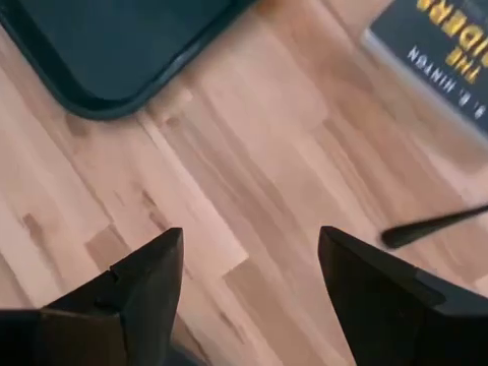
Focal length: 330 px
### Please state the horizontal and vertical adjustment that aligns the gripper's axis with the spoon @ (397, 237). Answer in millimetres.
Move 133 millimetres to the right and 81 millimetres down.

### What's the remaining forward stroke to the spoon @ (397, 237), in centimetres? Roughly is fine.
Approx. 14 centimetres.

